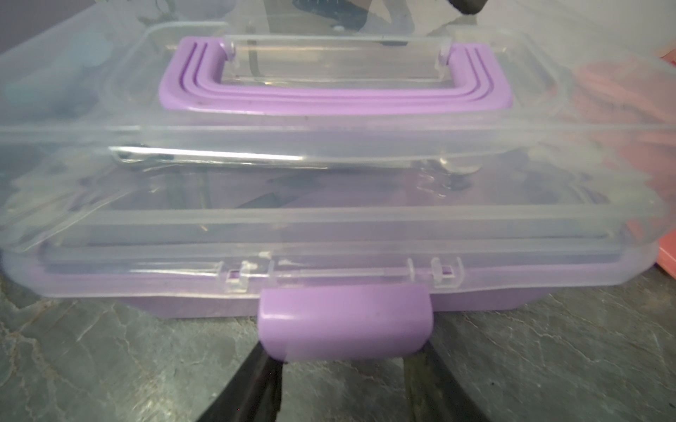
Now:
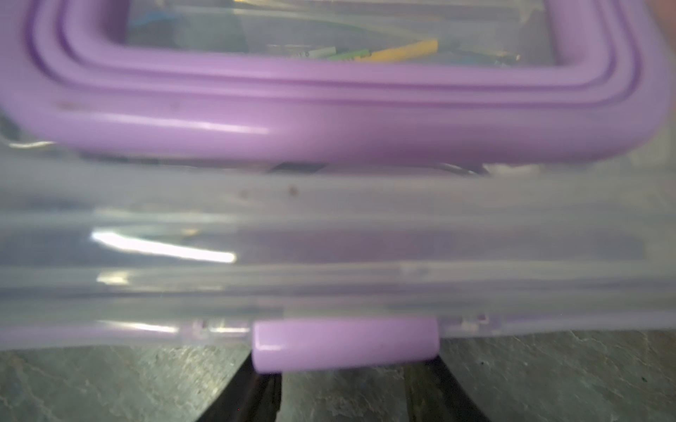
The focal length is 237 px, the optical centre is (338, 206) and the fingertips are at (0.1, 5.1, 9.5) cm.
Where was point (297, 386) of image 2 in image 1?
[306, 403]
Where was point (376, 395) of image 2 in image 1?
[386, 415]
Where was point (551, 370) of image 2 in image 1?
[567, 393]
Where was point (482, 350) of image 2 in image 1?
[490, 369]
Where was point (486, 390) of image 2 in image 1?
[501, 413]
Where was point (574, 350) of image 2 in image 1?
[587, 372]
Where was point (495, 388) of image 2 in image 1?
[510, 411]
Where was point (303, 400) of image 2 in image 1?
[312, 419]
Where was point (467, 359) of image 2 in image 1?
[477, 379]
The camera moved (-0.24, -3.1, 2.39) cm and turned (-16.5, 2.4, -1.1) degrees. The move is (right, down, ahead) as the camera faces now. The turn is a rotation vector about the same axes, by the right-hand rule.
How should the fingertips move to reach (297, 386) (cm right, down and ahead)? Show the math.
In image 1: (306, 403)
Lens distortion: small
Corrected for the turn = (306, 403) rotated by (16.5, -2.4, 1.1) degrees = (299, 308)
Shift in y = 308 − 386 = -78 px
Pixels from centre = 308 − 206 = 102 px
Depth = (focal length × move down − pixels from centre × move ahead) / shift = (237 × (-3.1) − 102 × 2.39) / (-78) = (-734.7 − 243.78) / (-78) = -978.48 / (-78) = 12.5 cm
Right of the camera ≈ -2.2 cm
Down from the camera ≈ 8.8 cm
Offset = (right, down, depth) − fingertips = (-2.2, 8.8, 12.5) − (0.1, 5.1, 9.5) = (-2.3, 3.7, 3.0) cm
Is that point where the fingertips would close? no
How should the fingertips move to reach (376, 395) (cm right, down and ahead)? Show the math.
In image 1: (386, 415)
Lens distortion: small
Corrected for the turn = (386, 415) rotated by (16.5, -2.4, 1.1) degrees = (366, 316)
Shift in y = 316 − 395 = -79 px
Pixels from centre = 316 − 206 = 110 px
Depth = (focal length × move down − pixels from centre × move ahead) / shift = (237 × (-3.1) − 110 × 2.39) / (-79) = (-734.7 − 262.9) / (-79) = -997.6 / (-79) = 12.6 cm
Right of the camera ≈ 2.1 cm
Down from the camera ≈ 9.4 cm
Offset = (right, down, depth) − fingertips = (2.1, 9.4, 12.6) − (0.1, 5.1, 9.5) = (2.0, 4.3, 3.1) cm
Is that point where the fingertips would close? no
